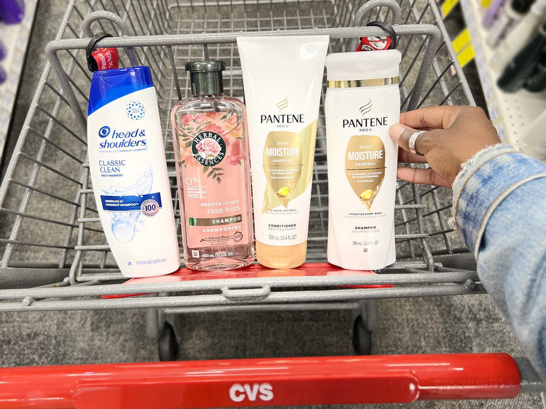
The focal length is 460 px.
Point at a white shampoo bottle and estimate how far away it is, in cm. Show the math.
Location: (362, 157)
Endpoints: (360, 269), (363, 52)
Size in pixels = √((363 − 360)² + (269 − 52)²) = 217 px
Real size ≈ 20.1 cm
Depth = focal length × real size / size in pixels = 460 × 20.1 / 217 = 42.6 cm
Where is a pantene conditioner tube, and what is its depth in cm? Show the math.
Location: (283, 138)
Endpoints: (281, 267), (283, 37)
Size in pixels = √((283 − 281)² + (267 − 37)²) = 230 px
Real size ≈ 21.3 cm
Depth = focal length × real size / size in pixels = 460 × 21.3 / 230 = 42.6 cm
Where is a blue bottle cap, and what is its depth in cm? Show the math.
Location: (117, 85)
Endpoints: (89, 96), (150, 71)
Size in pixels = √((150 − 89)² + (96 − 71)²) = 66 px
Real size ≈ 6.1 cm
Depth = focal length × real size / size in pixels = 460 × 6.1 / 66 = 42.5 cm
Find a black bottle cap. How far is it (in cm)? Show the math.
Location: (205, 77)
Endpoints: (187, 62), (223, 90)
Size in pixels = √((223 − 187)² + (90 − 62)²) = 46 px
Real size ≈ 4.1 cm
Depth = focal length × real size / size in pixels = 460 × 4.1 / 46 = 41.0 cm
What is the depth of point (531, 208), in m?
0.341
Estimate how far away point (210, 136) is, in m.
0.426
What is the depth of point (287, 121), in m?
0.417
